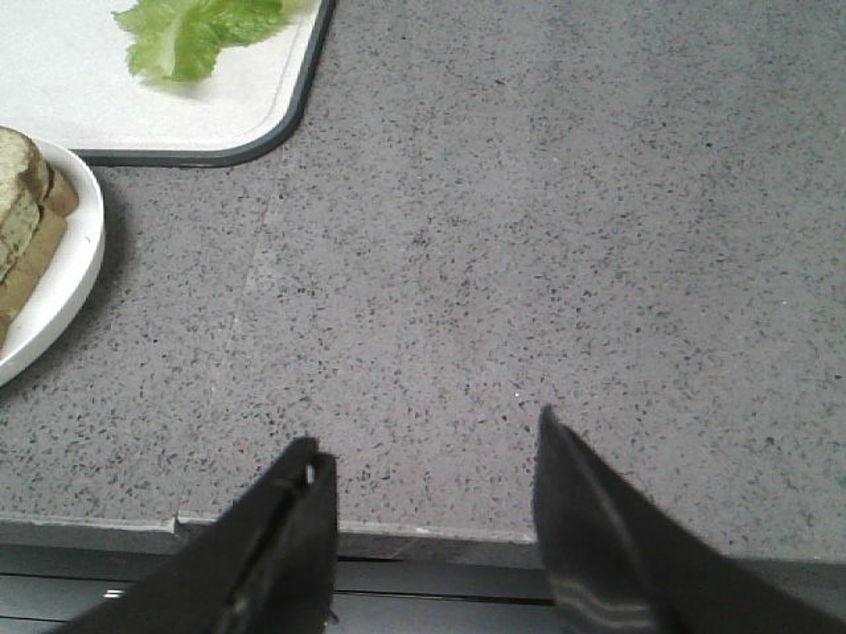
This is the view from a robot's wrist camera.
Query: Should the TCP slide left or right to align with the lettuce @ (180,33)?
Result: left
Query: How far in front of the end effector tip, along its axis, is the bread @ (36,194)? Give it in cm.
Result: ~22.4 cm
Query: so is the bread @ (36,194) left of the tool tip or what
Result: yes
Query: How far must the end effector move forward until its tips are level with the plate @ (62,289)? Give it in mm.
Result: ~197 mm
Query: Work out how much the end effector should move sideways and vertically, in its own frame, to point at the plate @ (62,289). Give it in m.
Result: 0.175 m left / 0.034 m down
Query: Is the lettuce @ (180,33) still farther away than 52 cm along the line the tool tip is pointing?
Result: no
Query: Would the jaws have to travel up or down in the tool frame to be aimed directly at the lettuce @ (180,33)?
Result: up
